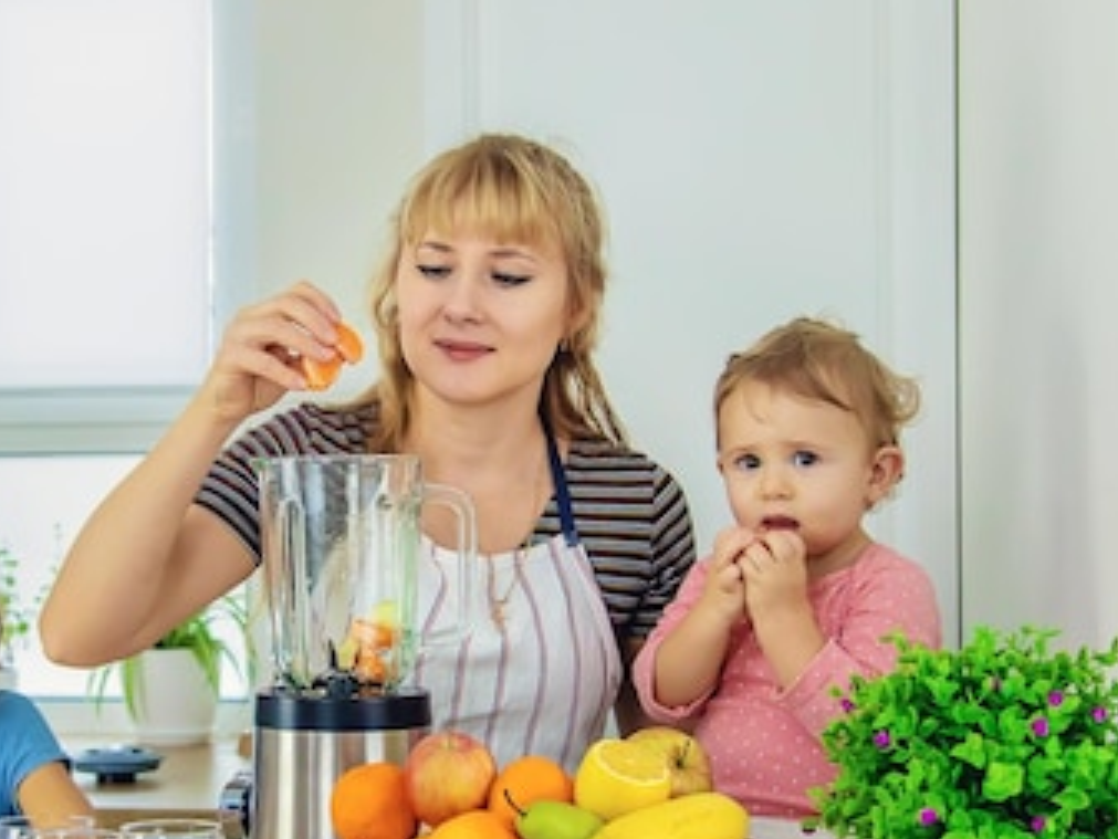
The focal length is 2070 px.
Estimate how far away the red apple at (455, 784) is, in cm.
135.4
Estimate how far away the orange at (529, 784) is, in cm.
134.4
